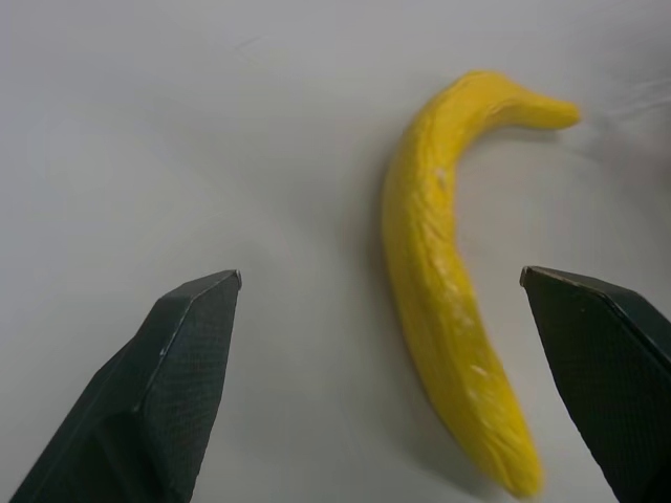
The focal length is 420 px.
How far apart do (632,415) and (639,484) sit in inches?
0.39

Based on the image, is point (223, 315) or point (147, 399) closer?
point (147, 399)

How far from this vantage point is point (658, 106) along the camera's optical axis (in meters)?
0.193

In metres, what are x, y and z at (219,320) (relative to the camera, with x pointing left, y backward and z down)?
(0.023, -0.085, 0.014)

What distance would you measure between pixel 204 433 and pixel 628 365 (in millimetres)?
72

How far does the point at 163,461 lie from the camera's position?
0.196 feet

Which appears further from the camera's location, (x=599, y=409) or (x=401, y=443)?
(x=401, y=443)

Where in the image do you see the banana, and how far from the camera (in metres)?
(440,294), 0.118 metres

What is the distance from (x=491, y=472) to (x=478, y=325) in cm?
4.0

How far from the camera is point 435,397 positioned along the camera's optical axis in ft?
0.395

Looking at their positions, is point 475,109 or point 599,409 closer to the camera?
point 599,409

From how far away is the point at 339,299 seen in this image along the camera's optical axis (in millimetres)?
138

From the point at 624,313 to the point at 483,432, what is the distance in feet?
0.194

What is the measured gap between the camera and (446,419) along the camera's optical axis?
0.392ft

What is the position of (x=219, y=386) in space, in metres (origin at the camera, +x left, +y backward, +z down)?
(0.023, -0.084, 0.027)

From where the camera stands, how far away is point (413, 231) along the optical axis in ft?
0.414

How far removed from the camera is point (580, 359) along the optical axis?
7.7 cm

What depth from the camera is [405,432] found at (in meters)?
0.125
